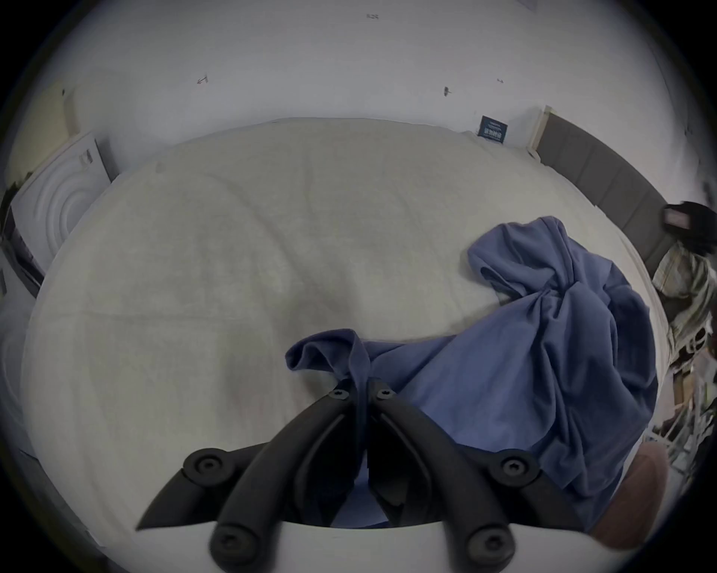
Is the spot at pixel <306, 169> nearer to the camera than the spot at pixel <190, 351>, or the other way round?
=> The spot at pixel <190, 351>.
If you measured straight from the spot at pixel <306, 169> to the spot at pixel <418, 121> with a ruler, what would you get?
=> 74.7 centimetres.
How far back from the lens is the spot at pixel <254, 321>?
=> 14.4 centimetres.
